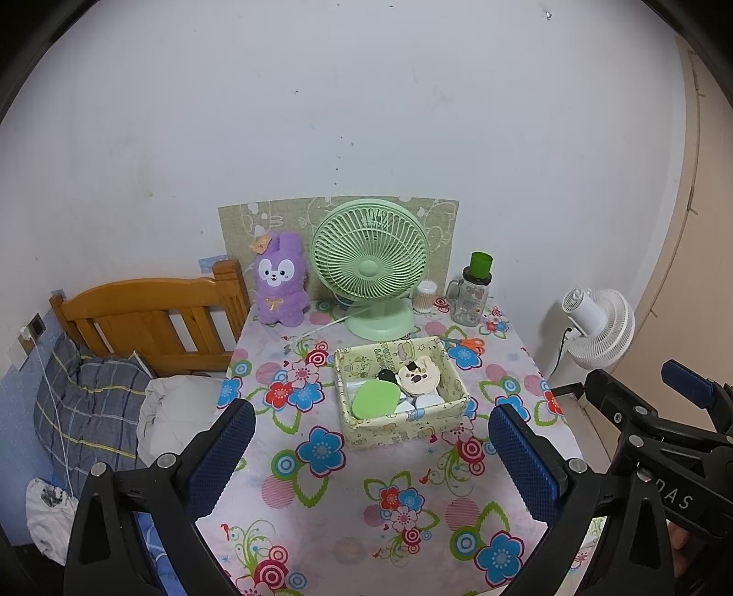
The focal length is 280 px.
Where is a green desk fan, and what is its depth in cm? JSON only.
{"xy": [370, 247], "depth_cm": 46.0}
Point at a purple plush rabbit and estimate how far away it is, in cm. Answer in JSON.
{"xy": [281, 267], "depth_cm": 62.4}
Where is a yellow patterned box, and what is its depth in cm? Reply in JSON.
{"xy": [360, 363], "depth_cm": 51.2}
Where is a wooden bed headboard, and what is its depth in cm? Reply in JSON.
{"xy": [131, 313], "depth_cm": 68.0}
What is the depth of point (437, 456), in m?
0.428
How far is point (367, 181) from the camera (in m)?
0.592
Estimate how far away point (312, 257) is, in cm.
51.3
